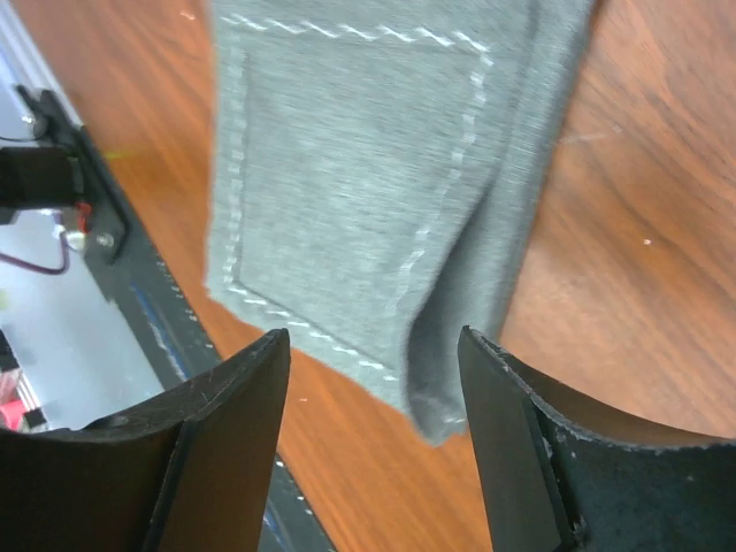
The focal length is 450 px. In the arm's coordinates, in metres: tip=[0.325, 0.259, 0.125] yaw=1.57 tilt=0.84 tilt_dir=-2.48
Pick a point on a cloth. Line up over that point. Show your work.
Cloth: pixel (386, 129)
Going straight down, the gripper lands at: (493, 273)
Offset right in the picture ≈ -0.071 m
Offset up in the picture ≈ 0.076 m
Picture right, in the arm's axes = (cos(yaw), sin(yaw)) = (cos(1.57), sin(1.57)) = (0.001, 1.000)
Picture up, in the arm's axes = (-sin(yaw), cos(yaw)) = (-1.000, 0.001)
Move = offset right × picture right + offset up × picture up = -0.071 × (0.001, 1.000) + 0.076 × (-1.000, 0.001) = (-0.076, -0.071) m
New position = tip + move = (0.325, 0.259) + (-0.076, -0.071) = (0.249, 0.188) m
Distance to move = √((-0.076)² + (-0.071)²) = 0.104 m
Lined up to begin with (within 0.02 m)? 0.104 ≥ 0.02, so no
